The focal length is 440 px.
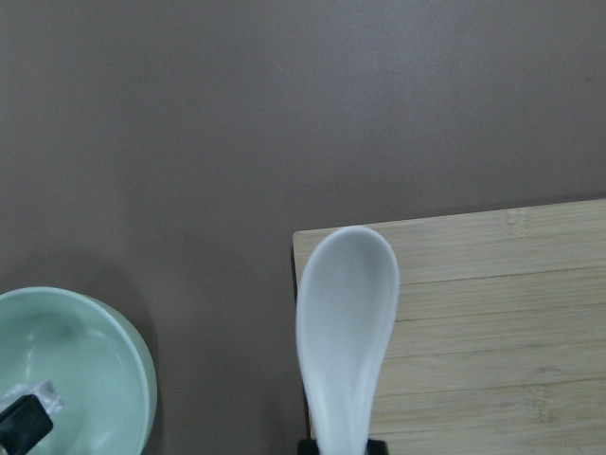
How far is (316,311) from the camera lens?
0.528ft

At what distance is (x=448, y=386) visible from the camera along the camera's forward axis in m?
0.273

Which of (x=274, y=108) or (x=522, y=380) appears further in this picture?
(x=274, y=108)

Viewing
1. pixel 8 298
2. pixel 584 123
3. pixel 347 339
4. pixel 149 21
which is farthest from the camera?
pixel 149 21

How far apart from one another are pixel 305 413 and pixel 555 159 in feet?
0.789

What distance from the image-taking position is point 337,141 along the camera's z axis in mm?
310

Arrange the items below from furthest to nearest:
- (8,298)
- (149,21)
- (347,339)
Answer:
(149,21)
(8,298)
(347,339)

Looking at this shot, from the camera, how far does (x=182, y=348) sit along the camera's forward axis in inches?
11.98

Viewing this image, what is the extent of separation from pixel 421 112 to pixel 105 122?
0.759 feet

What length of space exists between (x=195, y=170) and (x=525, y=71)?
24.3cm

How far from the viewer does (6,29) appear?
1.120 feet

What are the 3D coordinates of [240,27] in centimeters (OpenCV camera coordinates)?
(-4.8, -14.8, 32.5)

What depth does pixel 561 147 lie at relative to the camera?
29.8 cm

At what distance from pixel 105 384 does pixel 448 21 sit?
1.149ft

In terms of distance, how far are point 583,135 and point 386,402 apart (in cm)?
22.2

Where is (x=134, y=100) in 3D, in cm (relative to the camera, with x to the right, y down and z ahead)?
(-12.6, -9.3, 32.6)

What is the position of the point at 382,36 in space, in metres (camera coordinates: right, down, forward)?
(0.056, -0.137, 0.316)

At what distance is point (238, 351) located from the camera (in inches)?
11.84

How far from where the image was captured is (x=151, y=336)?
0.307m

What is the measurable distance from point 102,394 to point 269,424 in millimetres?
116

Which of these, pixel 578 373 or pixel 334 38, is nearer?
pixel 578 373

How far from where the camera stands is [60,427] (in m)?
0.297
